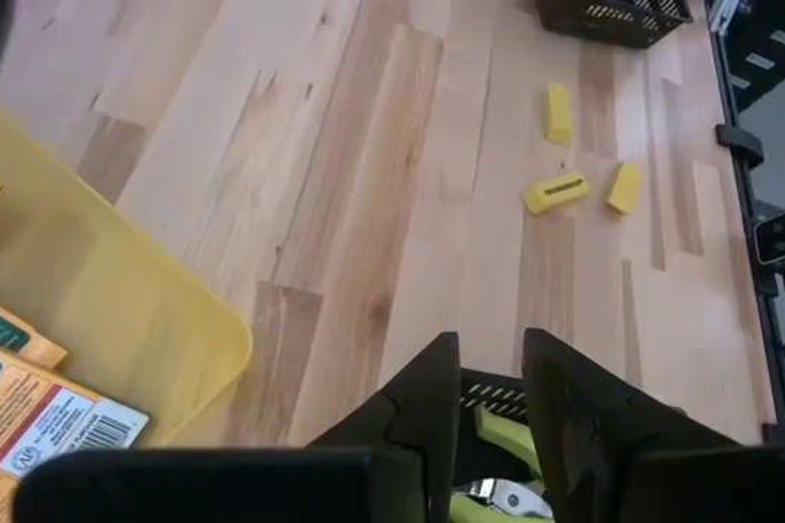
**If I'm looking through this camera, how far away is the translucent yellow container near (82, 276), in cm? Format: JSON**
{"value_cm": 25.9}

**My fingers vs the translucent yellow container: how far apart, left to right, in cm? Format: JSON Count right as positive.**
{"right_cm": -21.7}

